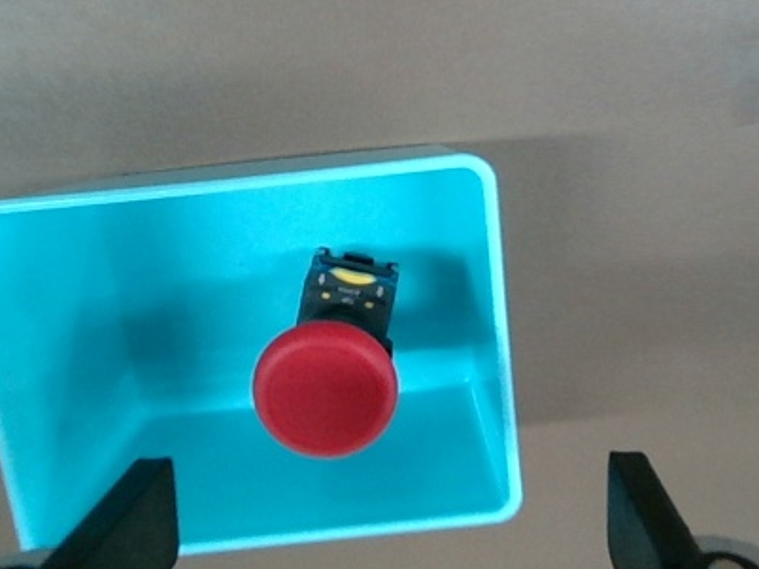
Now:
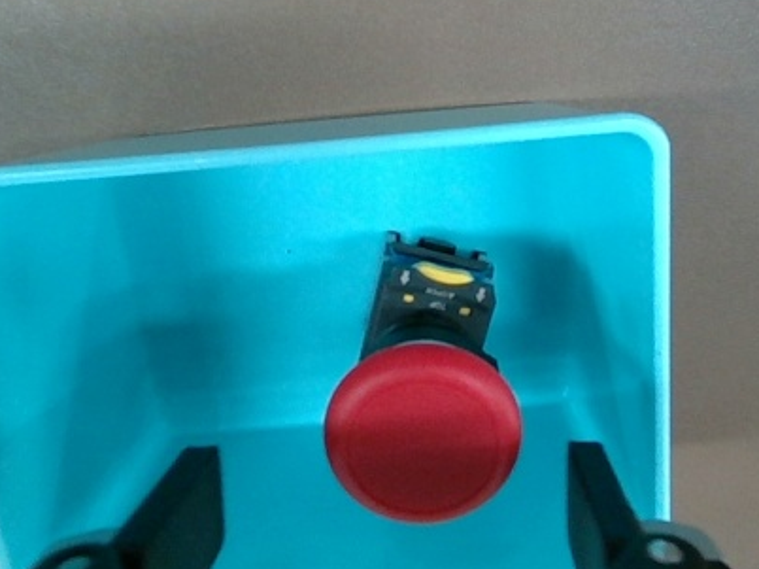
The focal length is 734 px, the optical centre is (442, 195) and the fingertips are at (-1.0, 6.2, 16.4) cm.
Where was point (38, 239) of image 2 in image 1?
[44, 253]
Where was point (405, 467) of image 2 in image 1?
[311, 414]
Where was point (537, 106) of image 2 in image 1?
[432, 147]
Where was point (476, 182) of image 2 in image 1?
[390, 207]
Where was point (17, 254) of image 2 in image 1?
[29, 265]
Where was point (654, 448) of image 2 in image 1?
[507, 414]
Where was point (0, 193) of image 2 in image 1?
[18, 218]
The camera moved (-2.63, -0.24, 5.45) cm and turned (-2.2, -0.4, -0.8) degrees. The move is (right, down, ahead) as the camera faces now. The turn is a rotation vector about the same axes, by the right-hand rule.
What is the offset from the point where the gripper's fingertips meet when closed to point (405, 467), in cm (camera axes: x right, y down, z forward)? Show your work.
Match in image 1: (311, 414)
Lens distortion: small
With the camera's turn undone = (311, 414) rotated by (2.2, 0.4, 0.8) degrees = (315, 382)
Shift in x = 315 - 405 = -90 px
Pixels from centre = 315 - 442 = -127 px
Depth = (focal length × move right - pixels from centre × move ahead) / shift = (734 × (-2.63) - (-127) × 5.45) / (-90) = (-1930.42 - (-692.15)) / (-90) = -1238.27 / (-90) = 13.8 cm
Right of the camera = (x - centre x) × depth / focal length = (405 - 442) × 13.8 / 734 = -0.7 cm
Down from the camera = (y - centre y) × depth / focal length = (467 - 195) × 13.8 / 734 = 5.1 cm
From the fingertips = (right, down, depth) - fingertips = (-0.7, 5.1, 13.8) - (-1.0, 6.2, 16.4) = (0.3, -1.1, -2.6) cm
Between the fingers? maybe
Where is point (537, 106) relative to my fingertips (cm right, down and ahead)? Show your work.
Match in image 1: (432, 147)
Lens distortion: small
With the camera's turn undone = (432, 147) rotated by (2.2, 0.4, 0.8) degrees = (438, 119)
Shift in x = 438 - 537 = -99 px
Pixels from centre = 438 - 442 = -4 px
Depth = (focal length × move right - pixels from centre × move ahead) / shift = (734 × (-2.63) - (-4) × 5.45) / (-99) = (-1930.42 - (-21.8)) / (-99) = -1908.62 / (-99) = 19.3 cm
Right of the camera = (x - centre x) × depth / focal length = (537 - 442) × 19.3 / 734 = 2.5 cm
Down from the camera = (y - centre y) × depth / focal length = (106 - 195) × 19.3 / 734 = -2.3 cm
From the fingertips = (right, down, depth) - fingertips = (2.5, -2.3, 19.3) - (-1.0, 6.2, 16.4) = (3.5, -8.5, 2.9) cm
Between the fingers? no
